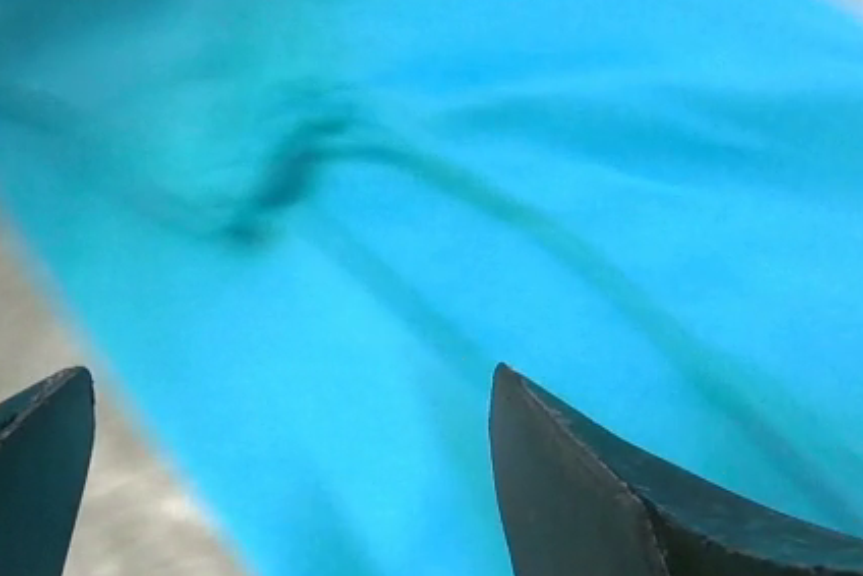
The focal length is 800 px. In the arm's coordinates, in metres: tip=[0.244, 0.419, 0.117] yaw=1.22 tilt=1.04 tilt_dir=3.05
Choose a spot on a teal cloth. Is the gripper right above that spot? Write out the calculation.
Teal cloth: at (355, 106)
Going straight down, the gripper lands at: (432, 387)
Error right in the image ≈ -0.023 m
Error up in the image ≈ 0.089 m
Image right, in the arm's axes = (cos(yaw), sin(yaw)) = (cos(1.22), sin(1.22)) = (0.344, 0.939)
Image up, in the arm's axes = (-sin(yaw), cos(yaw)) = (-0.939, 0.344)
Move = error right × image right + error up × image up = -0.023 × (0.344, 0.939) + 0.089 × (-0.939, 0.344) = (-0.091, 0.009) m
Target = tip + move = (0.244, 0.419) + (-0.091, 0.009) = (0.153, 0.428) m
Length of the move = √((-0.091)² + 0.009²) = 0.091 m
Lined up (within 0.02 m)? 0.091 ≥ 0.02, so no
